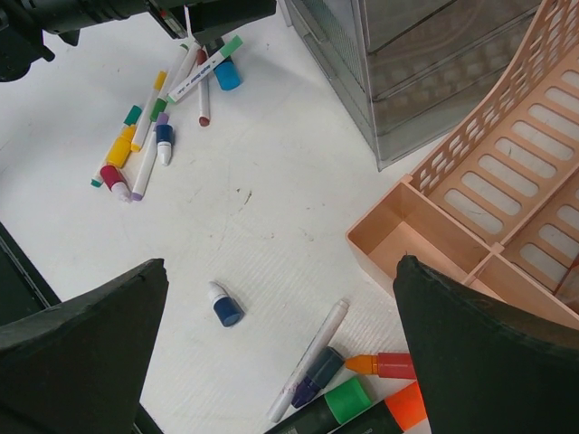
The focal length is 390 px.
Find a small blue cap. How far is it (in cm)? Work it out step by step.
Position in the image: (225, 71)
Endpoints: (221, 62), (233, 89)
Size in pixels = sqrt((233 - 221)^2 + (89 - 62)^2) = 30 px
Actual size: about 3.9 cm
Distance = focal length * actual size / size in pixels = 390 * 3.9 / 30 = 50.7 cm
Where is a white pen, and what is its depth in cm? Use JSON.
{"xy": [327, 330], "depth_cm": 35.6}
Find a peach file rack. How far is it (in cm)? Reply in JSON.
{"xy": [495, 210], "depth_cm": 35.4}
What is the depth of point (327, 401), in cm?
32.7
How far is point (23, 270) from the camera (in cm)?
49.7
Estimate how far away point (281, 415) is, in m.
0.347
